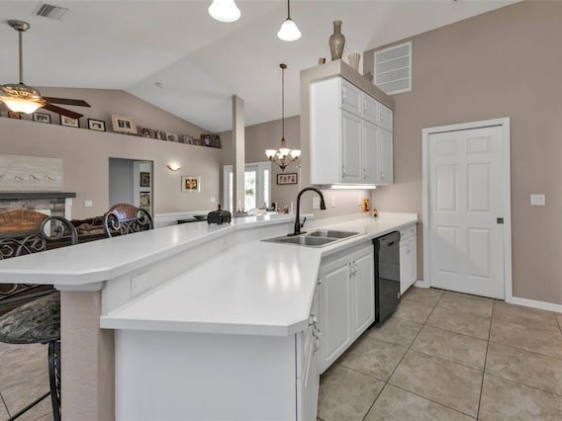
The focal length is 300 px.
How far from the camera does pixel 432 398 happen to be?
71.4 inches

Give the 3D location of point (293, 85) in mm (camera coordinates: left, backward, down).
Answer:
(-246, -5833, -2464)

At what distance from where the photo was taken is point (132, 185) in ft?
27.8

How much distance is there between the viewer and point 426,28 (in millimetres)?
3731

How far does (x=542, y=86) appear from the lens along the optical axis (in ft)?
10.2

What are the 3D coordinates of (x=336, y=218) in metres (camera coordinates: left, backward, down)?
(-0.67, -3.51, 0.10)

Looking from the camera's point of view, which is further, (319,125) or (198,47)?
(198,47)

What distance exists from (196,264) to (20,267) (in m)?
0.75

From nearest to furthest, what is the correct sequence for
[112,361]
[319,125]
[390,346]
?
[112,361] < [390,346] < [319,125]

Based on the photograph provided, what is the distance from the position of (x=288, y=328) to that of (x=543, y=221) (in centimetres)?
364

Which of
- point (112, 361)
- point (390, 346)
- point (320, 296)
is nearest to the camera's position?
point (112, 361)

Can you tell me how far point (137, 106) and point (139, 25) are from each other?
12.8 feet

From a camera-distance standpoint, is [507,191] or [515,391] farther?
[507,191]

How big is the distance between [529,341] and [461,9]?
355 cm

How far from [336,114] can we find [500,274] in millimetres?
2665

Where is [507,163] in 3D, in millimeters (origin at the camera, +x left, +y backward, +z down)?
(-2560, -3319, -531)

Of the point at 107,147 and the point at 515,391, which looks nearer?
the point at 515,391

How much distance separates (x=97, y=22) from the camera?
3664 millimetres

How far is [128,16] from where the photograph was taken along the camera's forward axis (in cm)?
362

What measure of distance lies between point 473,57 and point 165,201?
7.15m

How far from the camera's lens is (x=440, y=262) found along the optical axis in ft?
12.4

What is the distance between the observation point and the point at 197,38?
442 centimetres

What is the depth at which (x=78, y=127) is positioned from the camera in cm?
633
